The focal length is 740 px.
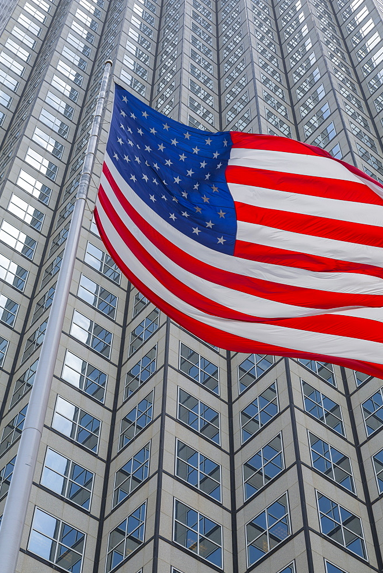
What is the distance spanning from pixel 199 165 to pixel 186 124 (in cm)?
4192

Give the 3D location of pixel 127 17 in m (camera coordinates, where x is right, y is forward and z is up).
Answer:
(-6.89, 79.57, 29.06)

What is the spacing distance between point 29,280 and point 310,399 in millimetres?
21371

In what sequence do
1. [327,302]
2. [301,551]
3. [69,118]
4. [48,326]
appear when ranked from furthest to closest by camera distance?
1. [69,118]
2. [301,551]
3. [327,302]
4. [48,326]

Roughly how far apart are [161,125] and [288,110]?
5165 centimetres

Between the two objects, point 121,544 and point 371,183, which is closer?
point 371,183

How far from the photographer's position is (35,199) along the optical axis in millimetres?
55003

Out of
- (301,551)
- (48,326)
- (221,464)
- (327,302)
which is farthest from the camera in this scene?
(221,464)

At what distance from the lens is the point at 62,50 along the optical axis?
242 feet

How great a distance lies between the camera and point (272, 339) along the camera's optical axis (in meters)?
16.4

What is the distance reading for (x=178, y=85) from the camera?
216 ft

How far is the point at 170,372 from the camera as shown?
39.1 metres

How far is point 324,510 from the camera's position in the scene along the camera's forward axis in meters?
32.9

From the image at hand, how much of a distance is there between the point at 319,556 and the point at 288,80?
179 feet

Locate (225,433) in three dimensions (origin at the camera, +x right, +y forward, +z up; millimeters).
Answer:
(1791, 39059, -7778)

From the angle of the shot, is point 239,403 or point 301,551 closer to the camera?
point 301,551

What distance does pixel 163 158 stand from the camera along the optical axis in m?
18.4

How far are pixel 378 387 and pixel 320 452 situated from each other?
236 inches

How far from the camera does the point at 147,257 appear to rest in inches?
680

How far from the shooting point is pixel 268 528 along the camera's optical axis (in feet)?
108

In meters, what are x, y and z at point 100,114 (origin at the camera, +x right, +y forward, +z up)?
(-2.18, 17.63, 4.12)

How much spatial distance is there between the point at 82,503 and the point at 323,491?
1139 centimetres
